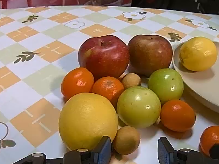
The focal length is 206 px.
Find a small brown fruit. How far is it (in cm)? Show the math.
Pixel: (127, 140)
Edge pixels: (121, 154), (132, 127)
Span in pixels = sqrt((132 - 121)**2 + (154 - 127)**2) = 29 px
True span ~ 3.0 cm
Distance from the camera = focal length * true span / span in pixels = 206 * 3.0 / 29 = 21.3 cm
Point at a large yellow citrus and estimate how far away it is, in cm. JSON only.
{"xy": [88, 121], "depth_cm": 16.8}
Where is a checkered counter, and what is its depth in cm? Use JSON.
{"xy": [0, 78], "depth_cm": 26.4}
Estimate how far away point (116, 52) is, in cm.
25.3
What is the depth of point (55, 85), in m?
0.270
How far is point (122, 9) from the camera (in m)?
0.527
